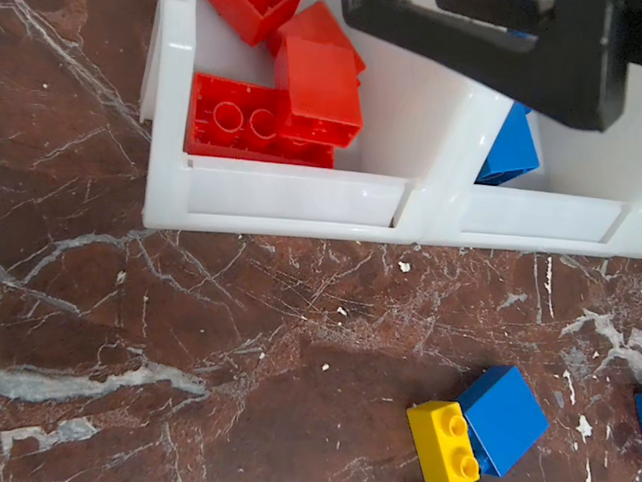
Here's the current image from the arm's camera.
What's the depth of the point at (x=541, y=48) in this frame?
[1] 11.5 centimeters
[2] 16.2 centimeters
1

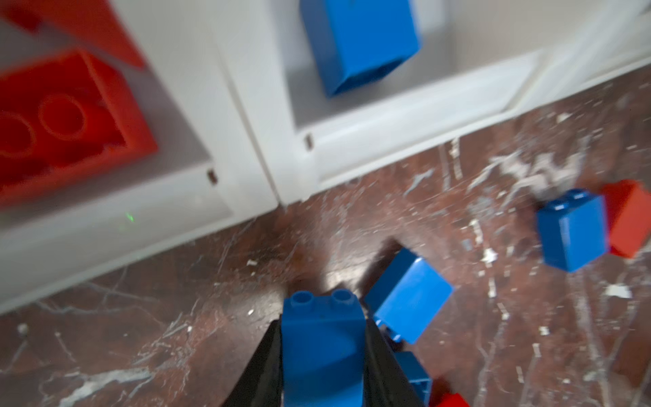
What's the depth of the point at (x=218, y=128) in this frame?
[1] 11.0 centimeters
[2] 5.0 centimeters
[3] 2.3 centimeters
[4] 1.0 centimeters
2

